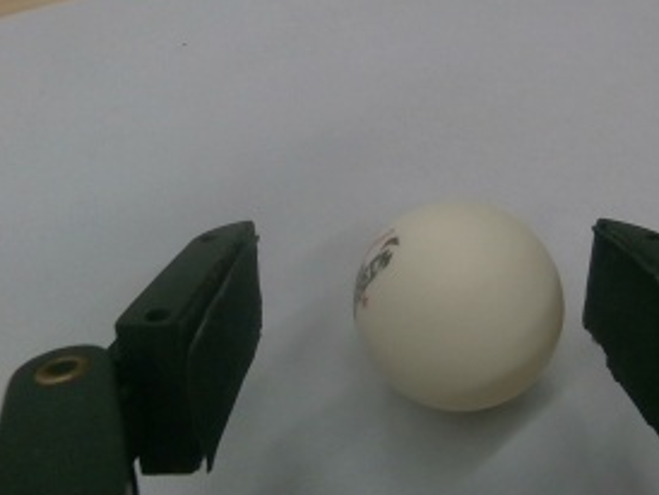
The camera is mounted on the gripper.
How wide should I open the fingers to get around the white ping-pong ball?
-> 1.2 inches
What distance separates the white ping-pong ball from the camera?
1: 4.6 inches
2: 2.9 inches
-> 2
